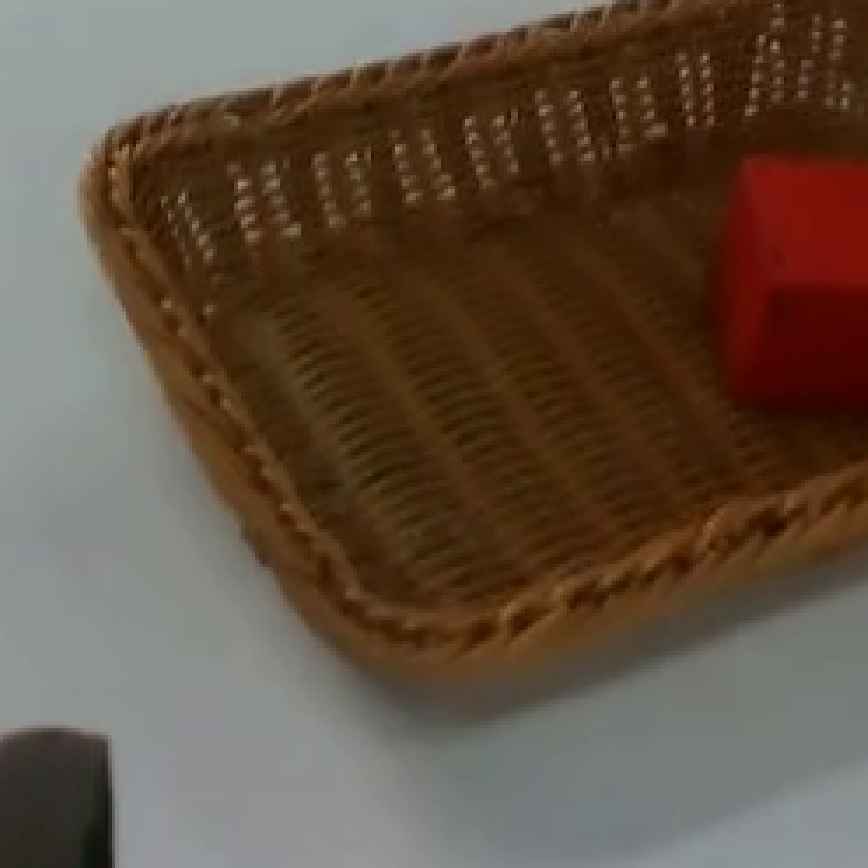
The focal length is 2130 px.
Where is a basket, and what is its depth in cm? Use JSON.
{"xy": [418, 274], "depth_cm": 62.9}
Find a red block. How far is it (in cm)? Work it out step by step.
Location: (838, 274)
Endpoints: (838, 159), (838, 411)
Size in pixels = 411 − 159 = 252 px
Actual size ≈ 6.9 cm
Depth = focal length × actual size / size in pixels = 2130 × 6.9 / 252 = 58.3 cm
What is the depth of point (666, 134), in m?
0.658
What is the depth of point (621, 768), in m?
0.525
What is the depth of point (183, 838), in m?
0.507
